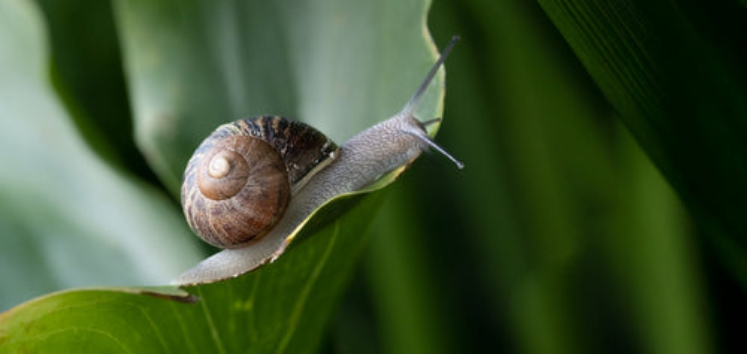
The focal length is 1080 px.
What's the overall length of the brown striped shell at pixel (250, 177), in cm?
2.9 cm.
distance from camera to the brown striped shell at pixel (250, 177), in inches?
7.9 in.
